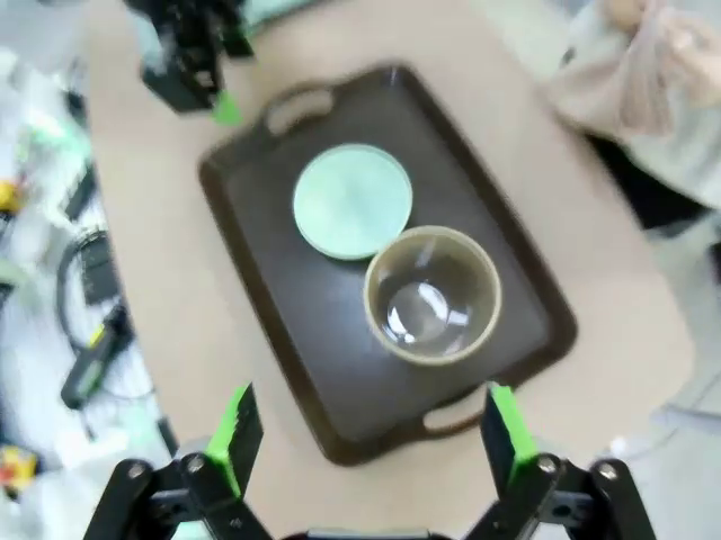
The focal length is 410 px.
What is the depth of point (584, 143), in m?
0.431
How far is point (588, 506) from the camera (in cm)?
8.0
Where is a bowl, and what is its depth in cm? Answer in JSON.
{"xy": [353, 201], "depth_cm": 39.0}
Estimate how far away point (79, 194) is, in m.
0.632
